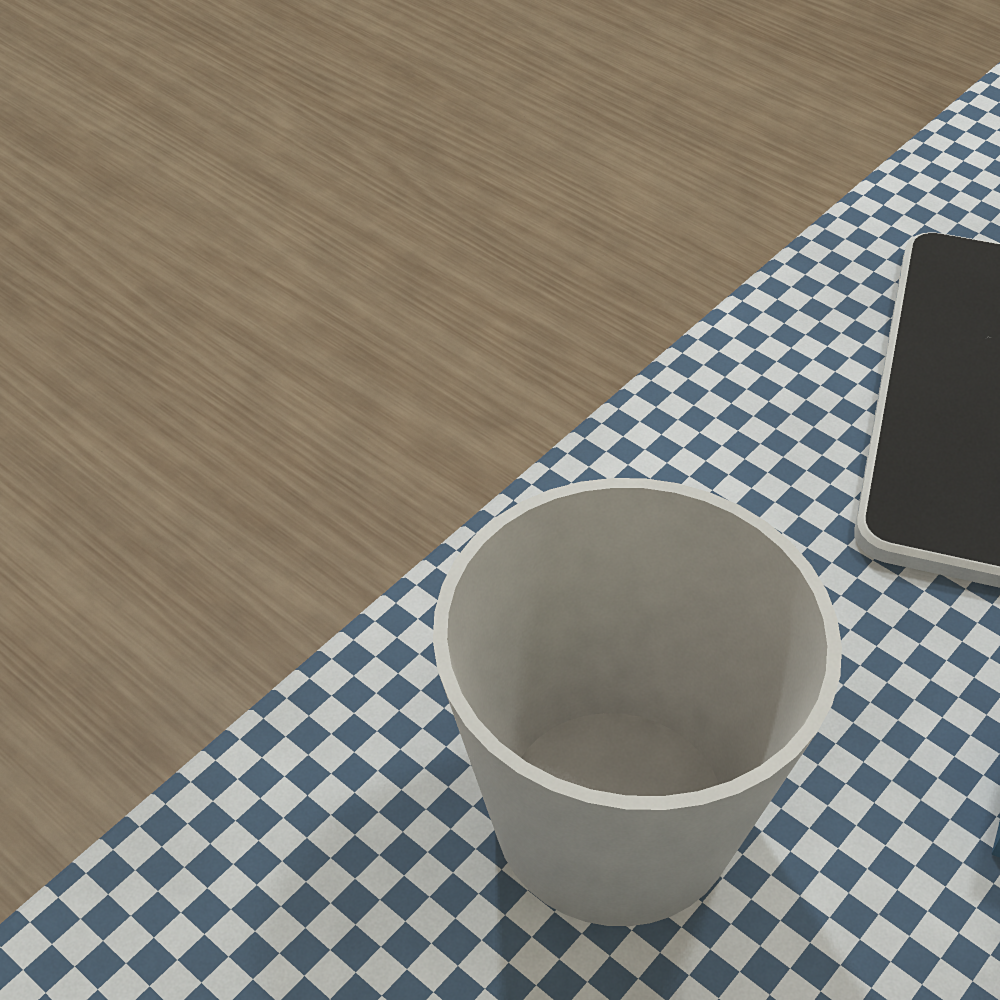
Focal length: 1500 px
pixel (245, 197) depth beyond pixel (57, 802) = 57 centimeters
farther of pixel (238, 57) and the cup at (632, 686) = pixel (238, 57)
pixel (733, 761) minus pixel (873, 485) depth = -7 centimeters
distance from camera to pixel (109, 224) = 187 centimeters
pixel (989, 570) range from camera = 42 centimeters
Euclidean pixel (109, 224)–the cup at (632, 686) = 163 centimeters
